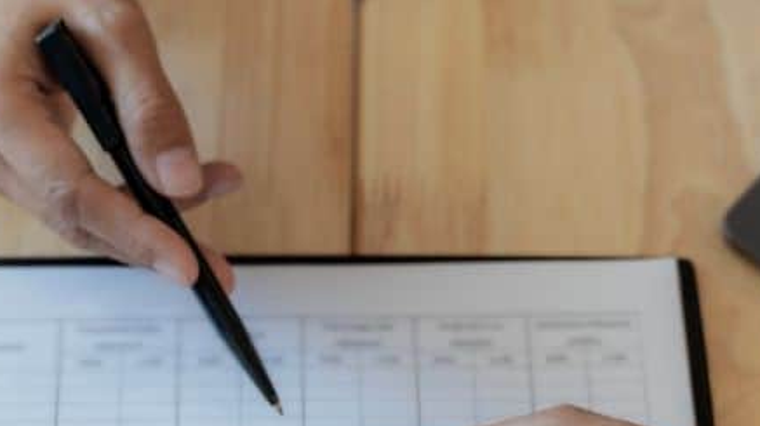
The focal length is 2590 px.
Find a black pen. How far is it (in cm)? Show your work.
Position in the image: (141, 192)
Edge pixels: (46, 28), (282, 412)
Span in the image = sqrt((282 - 46)^2 + (412 - 28)^2) = 451 px
Physical span: about 12.3 cm
Depth = focal length * physical span / span in the image = 2590 * 12.3 / 451 = 70.6 cm
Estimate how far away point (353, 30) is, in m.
0.79
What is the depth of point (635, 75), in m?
0.77
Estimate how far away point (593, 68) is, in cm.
77.6
